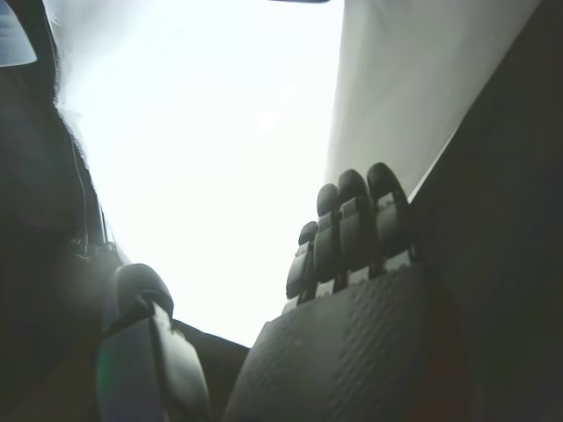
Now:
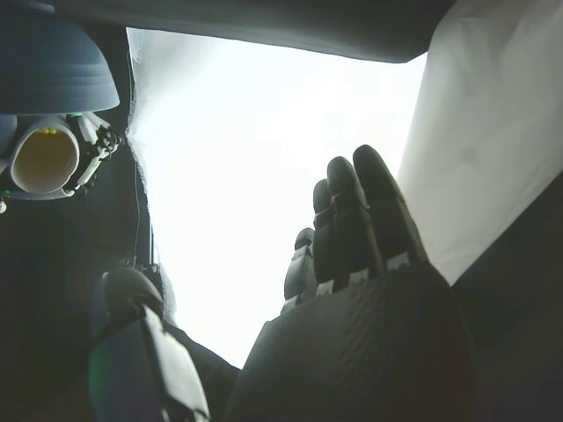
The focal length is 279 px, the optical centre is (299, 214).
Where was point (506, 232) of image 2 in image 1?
[434, 166]
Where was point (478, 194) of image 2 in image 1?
[404, 130]
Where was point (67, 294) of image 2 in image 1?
[18, 287]
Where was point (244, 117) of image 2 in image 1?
[179, 75]
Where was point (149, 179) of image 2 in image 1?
[89, 153]
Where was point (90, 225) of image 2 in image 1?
[31, 210]
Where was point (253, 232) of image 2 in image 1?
[205, 195]
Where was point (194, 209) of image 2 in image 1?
[142, 180]
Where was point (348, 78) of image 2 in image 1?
[276, 26]
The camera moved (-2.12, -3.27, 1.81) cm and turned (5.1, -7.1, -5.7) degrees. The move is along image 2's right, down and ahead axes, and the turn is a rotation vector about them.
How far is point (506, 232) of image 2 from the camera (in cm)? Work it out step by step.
In image 1: (434, 166)
Lens distortion: too large to triangulate
Estimated depth ≈ 31.4 cm
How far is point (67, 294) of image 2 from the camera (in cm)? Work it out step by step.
In image 1: (18, 287)
Lens distortion: too large to triangulate
Estimated depth ≈ 66.0 cm
